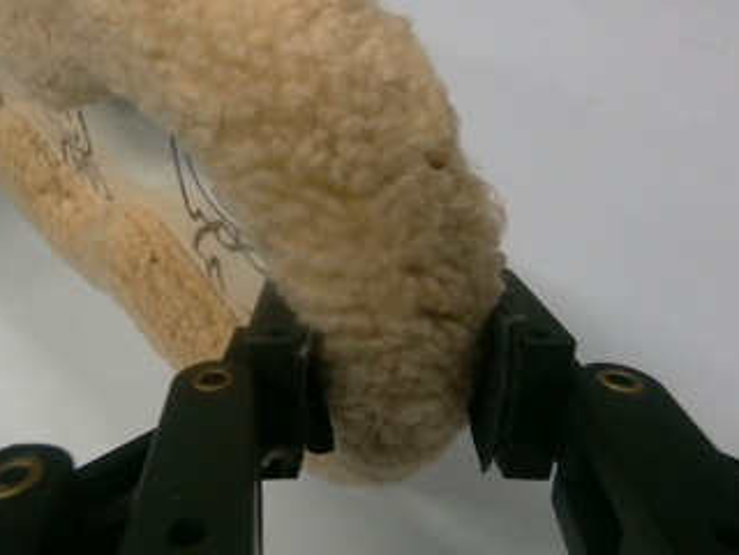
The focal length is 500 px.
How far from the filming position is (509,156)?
0.765ft

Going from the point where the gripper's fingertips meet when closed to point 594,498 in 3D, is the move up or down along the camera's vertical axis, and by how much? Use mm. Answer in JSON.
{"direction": "down", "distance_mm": 23}

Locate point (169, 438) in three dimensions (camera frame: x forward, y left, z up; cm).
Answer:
(5.9, 2.4, -2.0)

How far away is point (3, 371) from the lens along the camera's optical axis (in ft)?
0.620

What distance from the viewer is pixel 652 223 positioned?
20.7 centimetres

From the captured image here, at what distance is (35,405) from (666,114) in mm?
298

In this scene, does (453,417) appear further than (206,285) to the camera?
No

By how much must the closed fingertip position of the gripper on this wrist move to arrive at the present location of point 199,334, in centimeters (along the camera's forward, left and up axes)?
(2.4, 4.9, -0.9)

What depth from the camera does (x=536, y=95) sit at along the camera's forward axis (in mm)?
255

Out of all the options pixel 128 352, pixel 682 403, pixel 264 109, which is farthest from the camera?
pixel 128 352

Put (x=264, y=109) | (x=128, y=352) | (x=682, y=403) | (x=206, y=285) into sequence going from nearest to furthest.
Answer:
(x=264, y=109) → (x=206, y=285) → (x=682, y=403) → (x=128, y=352)

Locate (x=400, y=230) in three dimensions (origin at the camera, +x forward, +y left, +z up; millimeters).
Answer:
(74, -4, 7)

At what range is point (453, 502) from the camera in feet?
0.509

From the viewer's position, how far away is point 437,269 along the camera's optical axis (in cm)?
7.7

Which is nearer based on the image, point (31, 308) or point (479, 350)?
point (479, 350)

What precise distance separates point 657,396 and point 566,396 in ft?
0.037

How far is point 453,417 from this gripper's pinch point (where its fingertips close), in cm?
3.4

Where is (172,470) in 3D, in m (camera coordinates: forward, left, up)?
(0.055, 0.022, -0.022)

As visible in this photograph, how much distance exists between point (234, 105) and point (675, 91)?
25.4 cm

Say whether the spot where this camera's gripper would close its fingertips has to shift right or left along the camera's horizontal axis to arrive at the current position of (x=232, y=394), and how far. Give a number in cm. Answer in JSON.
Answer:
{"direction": "left", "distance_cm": 2.0}

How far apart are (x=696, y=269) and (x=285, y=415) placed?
0.180m

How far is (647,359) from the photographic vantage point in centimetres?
17.6

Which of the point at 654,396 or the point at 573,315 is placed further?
the point at 573,315

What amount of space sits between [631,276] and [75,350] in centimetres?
21.8

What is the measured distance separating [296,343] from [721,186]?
0.704 feet

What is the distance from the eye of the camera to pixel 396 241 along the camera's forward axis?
7.4cm

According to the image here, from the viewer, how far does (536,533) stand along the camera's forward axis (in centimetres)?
15.0
